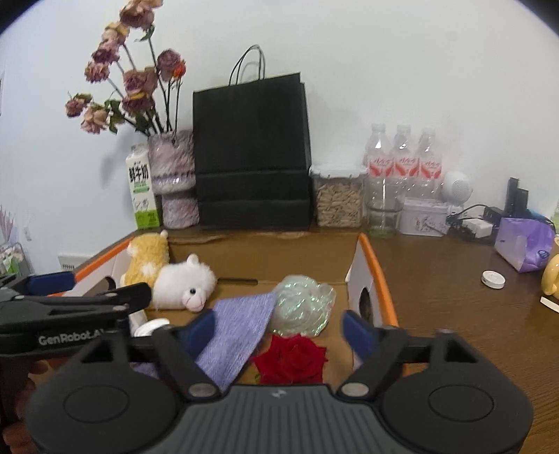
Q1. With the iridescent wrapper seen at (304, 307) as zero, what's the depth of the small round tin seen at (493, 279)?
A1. Roughly 56 mm.

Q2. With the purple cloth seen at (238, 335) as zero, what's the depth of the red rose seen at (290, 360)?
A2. Roughly -45 mm.

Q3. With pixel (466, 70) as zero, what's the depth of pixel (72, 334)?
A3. Roughly -302 mm.

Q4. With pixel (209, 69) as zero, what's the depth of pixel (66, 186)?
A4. Roughly 253 mm.

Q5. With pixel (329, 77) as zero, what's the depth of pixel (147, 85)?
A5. Roughly -95 mm.

